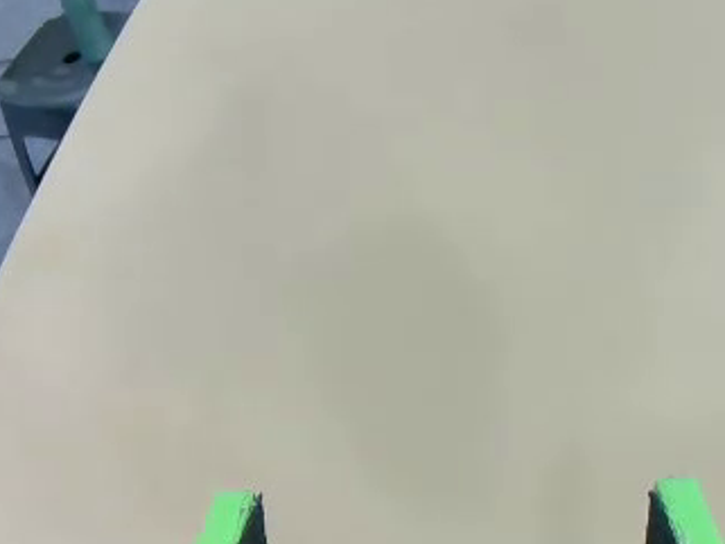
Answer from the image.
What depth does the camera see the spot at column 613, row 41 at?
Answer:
Roughly 0.624 m.
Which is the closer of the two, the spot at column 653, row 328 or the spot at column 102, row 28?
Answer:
The spot at column 653, row 328.
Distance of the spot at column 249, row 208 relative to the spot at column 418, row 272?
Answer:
Roughly 0.128 m.
